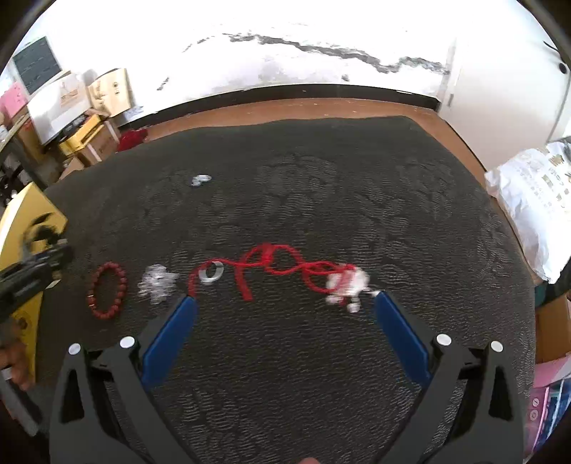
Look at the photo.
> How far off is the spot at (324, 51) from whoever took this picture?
approx. 38.3in
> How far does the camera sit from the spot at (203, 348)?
approx. 5.6in
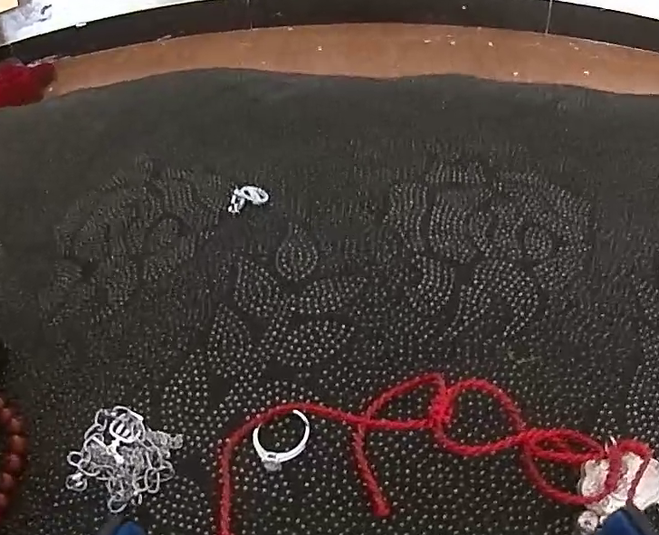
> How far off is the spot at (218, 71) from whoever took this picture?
approx. 13.7in
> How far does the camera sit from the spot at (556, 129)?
approx. 11.0in
